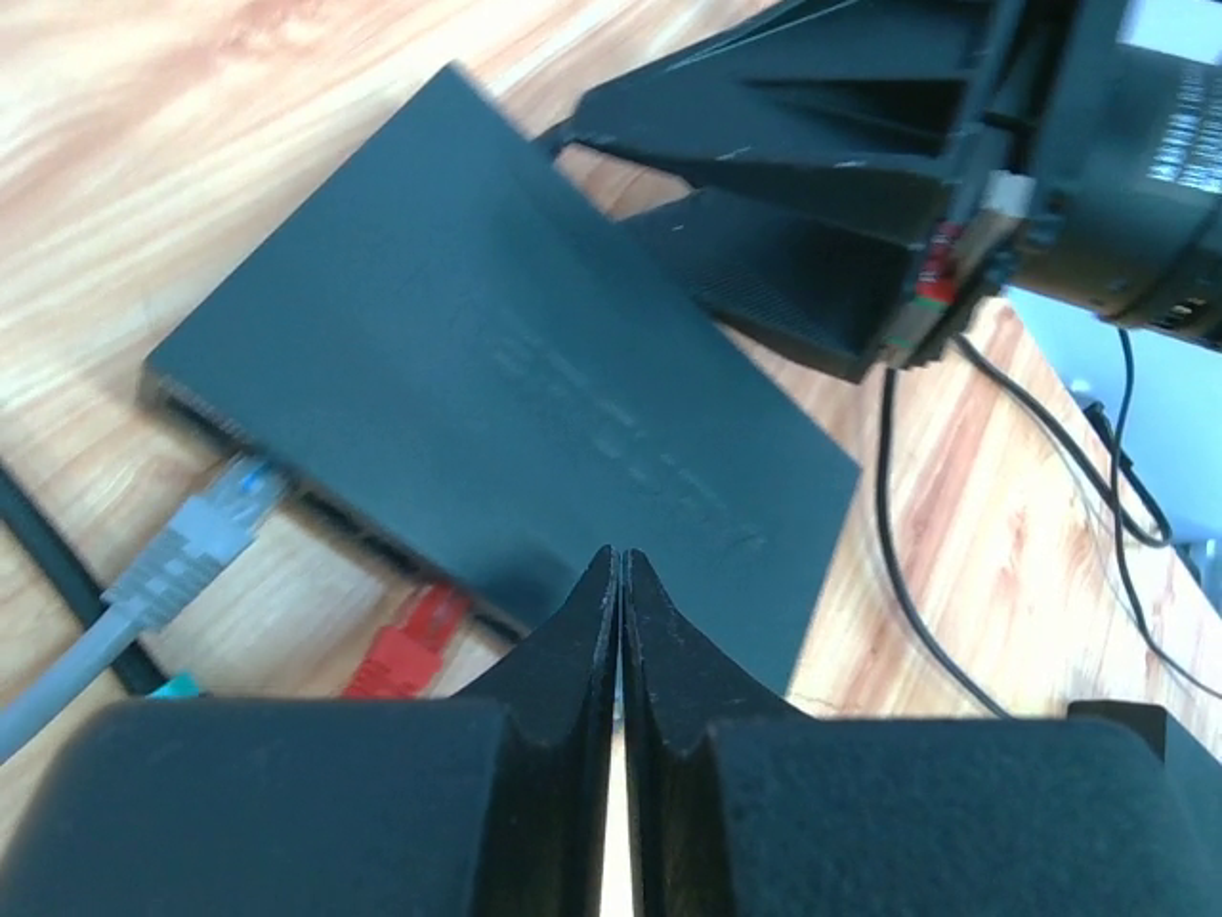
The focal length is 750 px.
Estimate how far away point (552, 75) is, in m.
0.221
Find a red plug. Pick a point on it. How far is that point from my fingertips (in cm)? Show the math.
Where the fingertips would meet: pixel (617, 567), depth ≈ 14.9 cm
Red plug: pixel (401, 663), depth ≈ 14.6 cm
Forward = object depth − fingertip depth = 14.6 − 14.9 = -0.3 cm
Right of the fingertips ≈ -4.3 cm
Down from the fingertips ≈ 1.9 cm
Total distance = √(forward² + right² + down²) = √((-0.3)² + (-4.3)² + 1.9²) = 4.7 cm
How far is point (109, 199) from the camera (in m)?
0.148
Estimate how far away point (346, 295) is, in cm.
14.7
